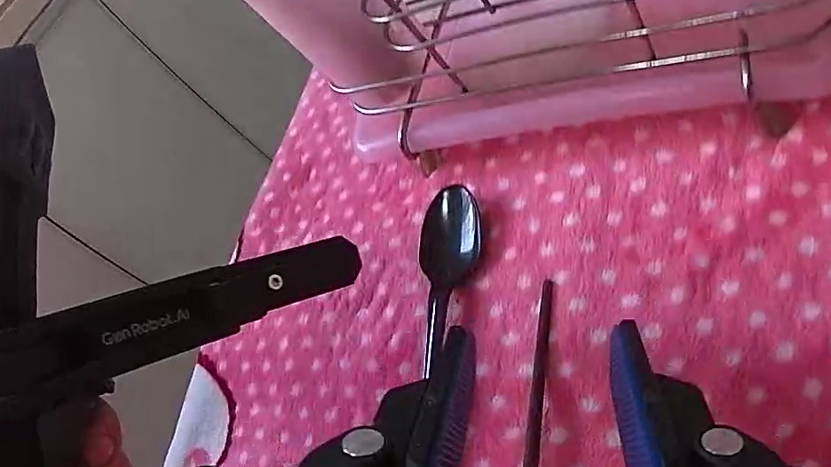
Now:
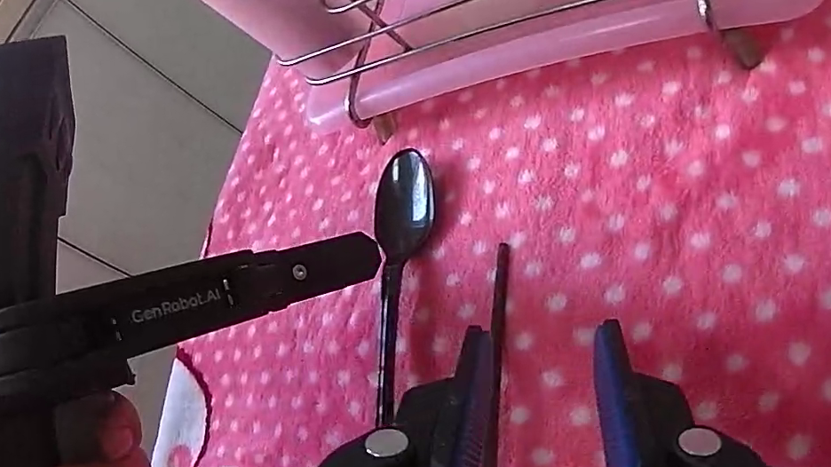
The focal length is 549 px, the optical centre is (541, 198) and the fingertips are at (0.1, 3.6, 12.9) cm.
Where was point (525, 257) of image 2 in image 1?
[568, 294]
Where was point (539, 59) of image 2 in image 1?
[587, 114]
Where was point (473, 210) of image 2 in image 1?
[518, 247]
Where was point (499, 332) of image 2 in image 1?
[542, 361]
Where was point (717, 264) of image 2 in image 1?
[744, 309]
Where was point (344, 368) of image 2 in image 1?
[382, 386]
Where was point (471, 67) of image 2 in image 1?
[523, 115]
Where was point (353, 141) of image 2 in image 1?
[396, 170]
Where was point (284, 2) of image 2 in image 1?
[350, 33]
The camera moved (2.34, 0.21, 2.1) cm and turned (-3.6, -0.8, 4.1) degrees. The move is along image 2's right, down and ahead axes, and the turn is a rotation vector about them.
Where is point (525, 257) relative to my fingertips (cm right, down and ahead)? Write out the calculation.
Match in image 1: (568, 294)
Lens distortion: small
Without the rotation = (568, 294) rotated by (3.6, 0.8, -4.1) degrees = (581, 256)
Parallax in x = 581 − 525 = 56 px
Pixels from centre = 581 − 541 = 40 px
Depth = (focal length × move right − pixels from centre × move ahead) / parallax = (549 × 2.34 − 40 × 2.1) / 56 = (1284.66 − 84) / 56 = 1200.66 / 56 = 21.4 cm
Right of the camera = (x − centre x) × depth / focal length = (525 − 541) × 21.4 / 549 = -0.6 cm
Down from the camera = (y − centre y) × depth / focal length = (257 − 198) × 21.4 / 549 = 2.3 cm
Offset = (right, down, depth) − fingertips = (-0.6, 2.3, 21.4) − (0.1, 3.6, 12.9) = (-0.7, -1.3, 8.5) cm
Between the fingers? no
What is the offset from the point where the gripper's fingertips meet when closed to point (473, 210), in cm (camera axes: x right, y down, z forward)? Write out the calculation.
Match in image 1: (518, 247)
Lens distortion: small
Without the rotation = (518, 247) rotated by (3.6, 0.8, -4.1) degrees = (528, 214)
Parallax in x = 528 − 473 = 55 px
Pixels from centre = 528 − 541 = -13 px
Depth = (focal length × move right − pixels from centre × move ahead) / parallax = (549 × 2.34 − (-13) × 2.1) / 55 = (1284.66 − (-27.3)) / 55 = 1311.96 / 55 = 23.9 cm
Right of the camera = (x − centre x) × depth / focal length = (473 − 541) × 23.9 / 549 = -3.0 cm
Down from the camera = (y − centre y) × depth / focal length = (210 − 198) × 23.9 / 549 = 0.5 cm
Offset = (right, down, depth) − fingertips = (-3.0, 0.5, 23.9) − (0.1, 3.6, 12.9) = (-3.1, -3.1, 11.0) cm
Between the fingers? no
